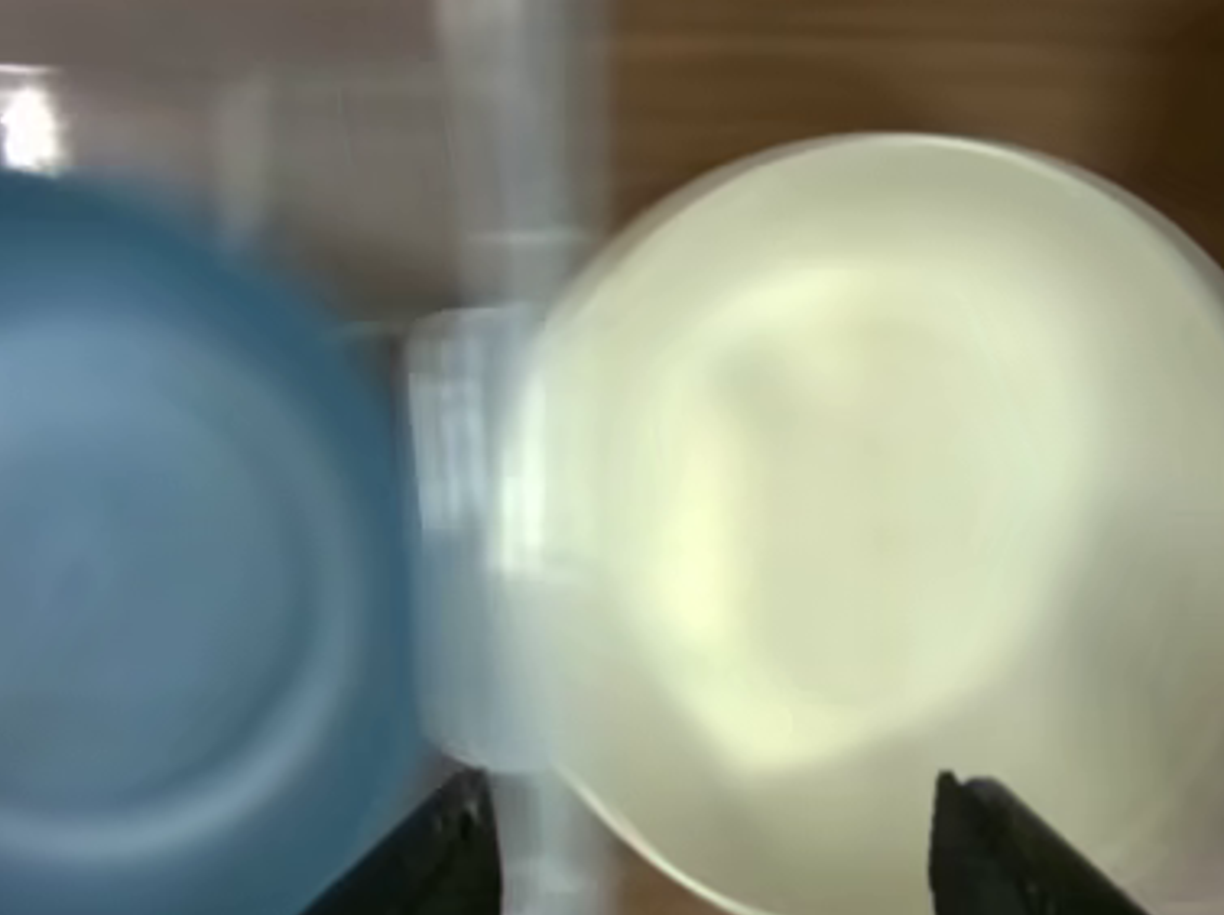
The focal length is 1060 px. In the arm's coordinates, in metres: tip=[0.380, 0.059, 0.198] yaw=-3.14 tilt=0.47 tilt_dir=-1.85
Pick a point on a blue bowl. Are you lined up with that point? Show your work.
Blue bowl: at (63, 718)
Going straight down, the gripper lands at: (644, 569)
Gap right in the picture ≈ -0.150 m
Gap up in the picture ≈ -0.038 m
Picture right, in the arm's axes = (cos(yaw), sin(yaw)) = (cos(-3.14), sin(-3.14)) = (-1.000, -0.002)
Picture up, in the arm's axes = (-sin(yaw), cos(yaw)) = (0.002, -1.000)
Move = gap right × picture right + gap up × picture up = -0.150 × (-1.000, -0.002) + (-0.038) × (0.002, -1.000) = (0.150, 0.038) m
Goal = tip + move = (0.380, 0.059) + (0.150, 0.038) = (0.530, 0.097) m
Distance to move = √(0.150² + 0.038²) = 0.155 m
Lined up (within 0.02 m)? 0.155 ≥ 0.02, so no
